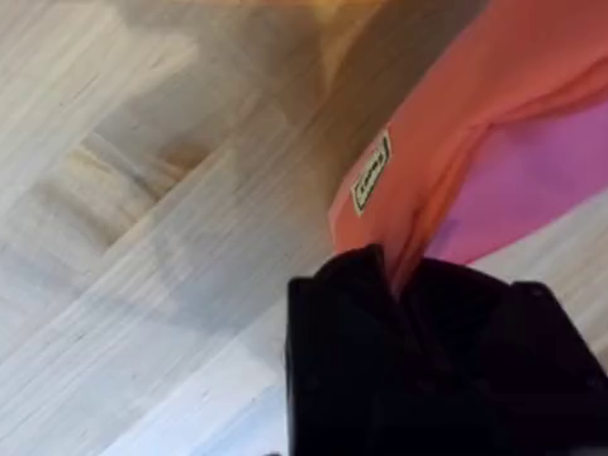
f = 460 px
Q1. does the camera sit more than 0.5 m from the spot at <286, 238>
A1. No.

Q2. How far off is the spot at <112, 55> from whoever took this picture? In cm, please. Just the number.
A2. 20.6

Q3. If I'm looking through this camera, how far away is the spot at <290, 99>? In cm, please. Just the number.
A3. 23.7

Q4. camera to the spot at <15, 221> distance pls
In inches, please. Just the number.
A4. 8.6

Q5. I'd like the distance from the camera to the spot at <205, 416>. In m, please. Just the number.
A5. 0.293

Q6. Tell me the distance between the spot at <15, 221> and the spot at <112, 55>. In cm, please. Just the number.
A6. 9.3

